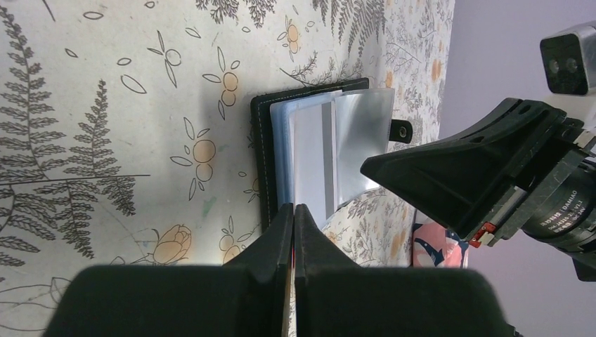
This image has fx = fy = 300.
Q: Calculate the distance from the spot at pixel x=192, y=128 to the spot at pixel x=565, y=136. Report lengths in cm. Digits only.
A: 21.0
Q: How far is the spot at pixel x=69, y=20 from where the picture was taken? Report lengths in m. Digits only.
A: 0.091
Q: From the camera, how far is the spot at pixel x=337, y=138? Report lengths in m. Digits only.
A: 0.217
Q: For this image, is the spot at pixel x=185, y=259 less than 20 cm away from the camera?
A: Yes
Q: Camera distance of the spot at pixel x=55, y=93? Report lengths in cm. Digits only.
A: 9.1
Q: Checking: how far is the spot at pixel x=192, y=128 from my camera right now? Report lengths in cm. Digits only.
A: 13.3
